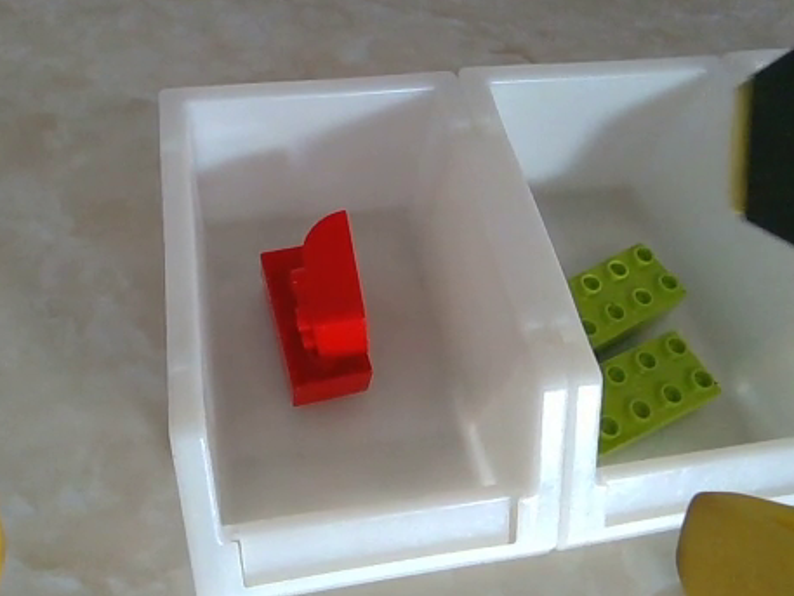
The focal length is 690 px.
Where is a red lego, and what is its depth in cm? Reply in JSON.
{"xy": [313, 282], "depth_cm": 25.0}
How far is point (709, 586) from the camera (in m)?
0.088
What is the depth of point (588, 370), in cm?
21.2
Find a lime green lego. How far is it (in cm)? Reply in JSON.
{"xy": [655, 383], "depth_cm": 27.3}
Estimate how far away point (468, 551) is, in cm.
22.6
